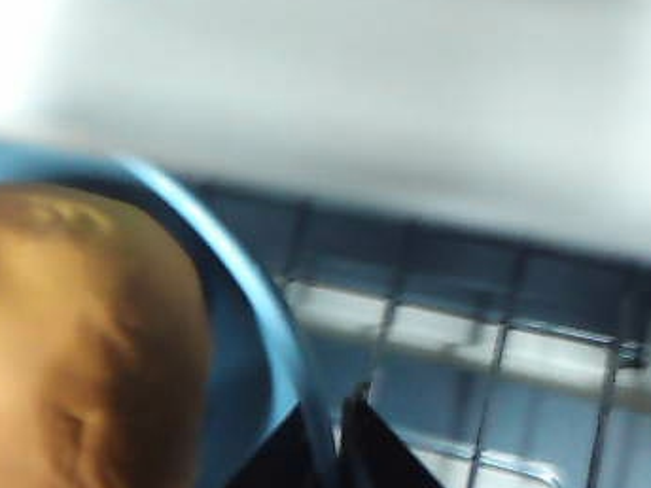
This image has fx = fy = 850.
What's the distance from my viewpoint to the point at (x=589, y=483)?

20.9 cm.

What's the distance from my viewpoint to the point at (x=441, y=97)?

4.5 cm.

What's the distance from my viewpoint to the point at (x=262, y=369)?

14.4 cm.

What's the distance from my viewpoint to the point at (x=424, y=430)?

21.6 cm.

